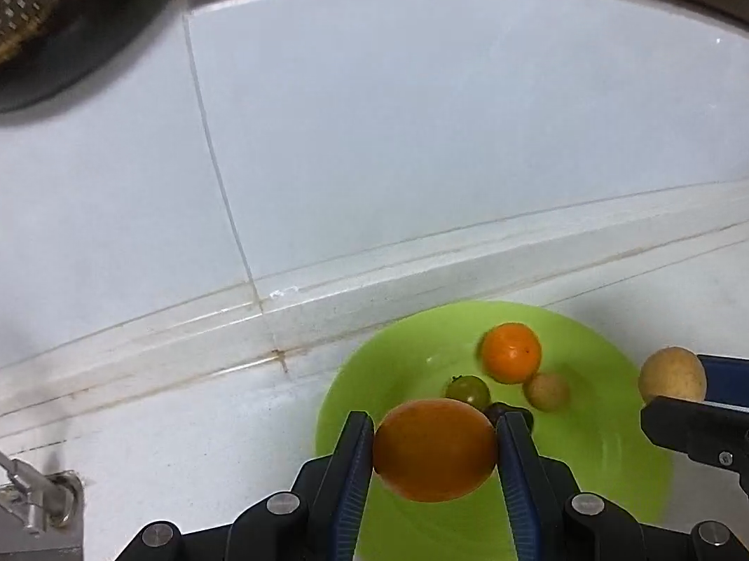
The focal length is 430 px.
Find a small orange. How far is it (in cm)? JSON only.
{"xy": [511, 346], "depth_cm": 26.7}
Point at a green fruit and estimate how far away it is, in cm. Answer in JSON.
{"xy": [460, 384], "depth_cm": 25.9}
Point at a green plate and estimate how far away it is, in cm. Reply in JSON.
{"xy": [448, 555], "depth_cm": 19.9}
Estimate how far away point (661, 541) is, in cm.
6.6
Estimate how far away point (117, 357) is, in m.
0.251
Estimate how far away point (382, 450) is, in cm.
11.0
